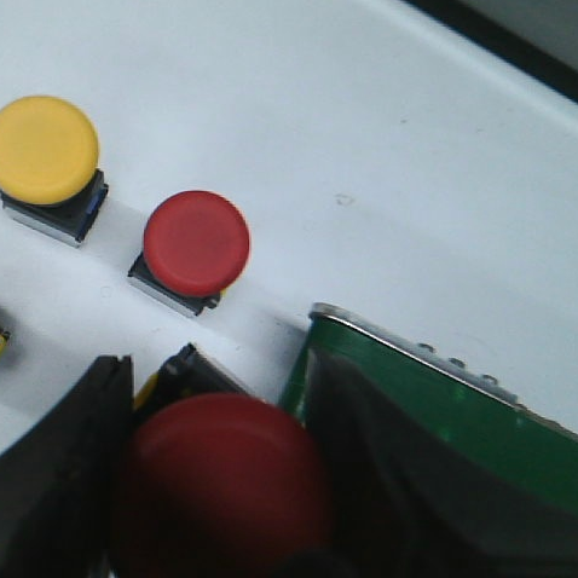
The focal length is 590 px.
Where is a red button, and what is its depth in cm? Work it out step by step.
Location: (224, 489)
Edge pixels: (115, 484), (325, 484)
Size in pixels = 325 - 115 = 210 px
Physical size ≈ 3.6 cm
Depth = focal length · physical size / size in pixels = 590 · 3.6 / 210 = 10.1 cm
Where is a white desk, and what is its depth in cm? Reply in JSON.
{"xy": [337, 117], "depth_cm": 31.2}
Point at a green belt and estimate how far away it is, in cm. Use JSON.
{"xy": [425, 402], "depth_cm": 21.7}
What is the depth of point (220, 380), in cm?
14.7
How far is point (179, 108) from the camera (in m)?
0.30
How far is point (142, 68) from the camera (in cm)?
29.8
